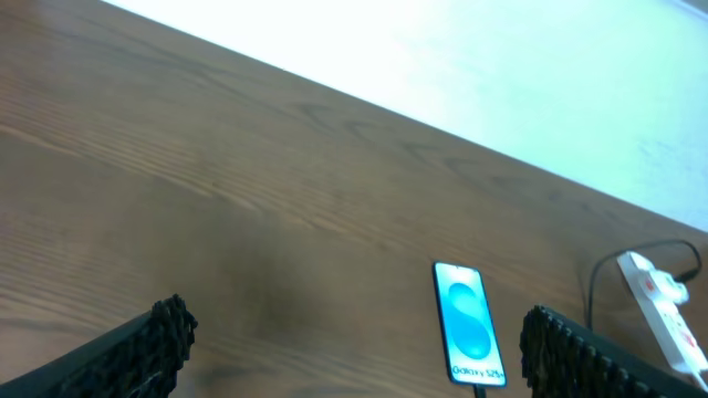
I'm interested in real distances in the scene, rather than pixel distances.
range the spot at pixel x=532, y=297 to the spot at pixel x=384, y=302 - 25 cm.
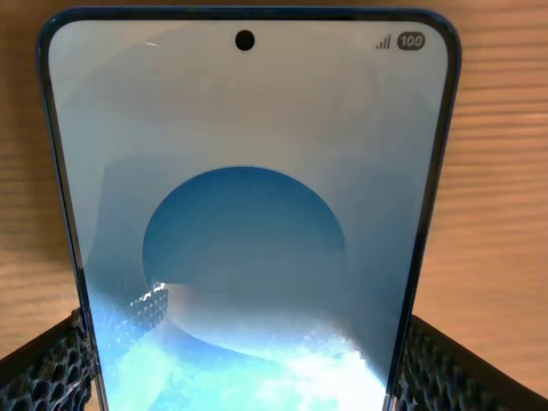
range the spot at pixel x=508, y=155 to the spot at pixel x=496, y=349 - 8 cm.
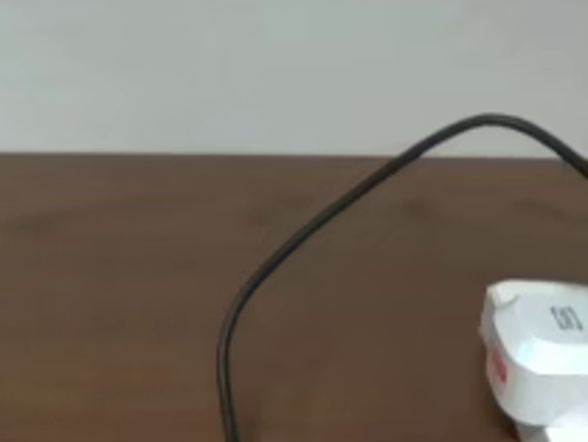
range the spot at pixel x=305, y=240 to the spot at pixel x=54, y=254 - 13 cm.
